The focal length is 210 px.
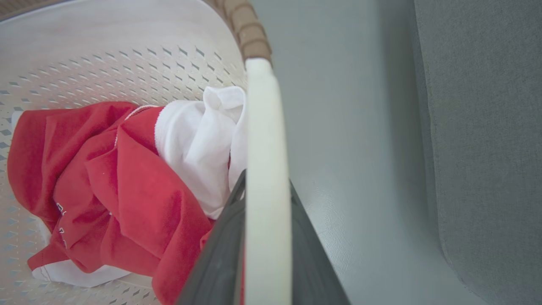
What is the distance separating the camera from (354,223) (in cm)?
19.4

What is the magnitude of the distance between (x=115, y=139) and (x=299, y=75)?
0.18 m

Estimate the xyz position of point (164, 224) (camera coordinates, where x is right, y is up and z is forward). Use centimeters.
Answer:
(-7.1, -3.8, 13.7)

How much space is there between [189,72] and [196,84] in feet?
0.04

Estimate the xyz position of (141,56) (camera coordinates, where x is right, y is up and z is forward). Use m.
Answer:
(-0.098, 0.083, 0.153)

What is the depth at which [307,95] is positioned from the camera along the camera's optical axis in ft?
0.70

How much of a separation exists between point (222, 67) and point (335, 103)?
0.11 meters

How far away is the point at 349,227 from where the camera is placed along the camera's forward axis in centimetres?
19.5

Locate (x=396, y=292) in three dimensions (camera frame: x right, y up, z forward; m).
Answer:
(0.110, -0.110, 0.180)

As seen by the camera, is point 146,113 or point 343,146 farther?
point 343,146

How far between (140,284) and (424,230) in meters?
0.26

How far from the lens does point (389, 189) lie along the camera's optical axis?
187 mm

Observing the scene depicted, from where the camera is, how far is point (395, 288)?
0.593 feet

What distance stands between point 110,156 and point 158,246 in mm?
84

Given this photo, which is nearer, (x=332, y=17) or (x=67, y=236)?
(x=67, y=236)

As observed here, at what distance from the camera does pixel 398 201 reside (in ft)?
0.60

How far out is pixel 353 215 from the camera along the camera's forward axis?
0.19 metres

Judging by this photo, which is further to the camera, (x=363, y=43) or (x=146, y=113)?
(x=363, y=43)

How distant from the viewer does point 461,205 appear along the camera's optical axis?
0.17 meters

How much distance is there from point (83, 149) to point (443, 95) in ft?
1.03

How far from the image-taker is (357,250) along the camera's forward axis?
19.1cm
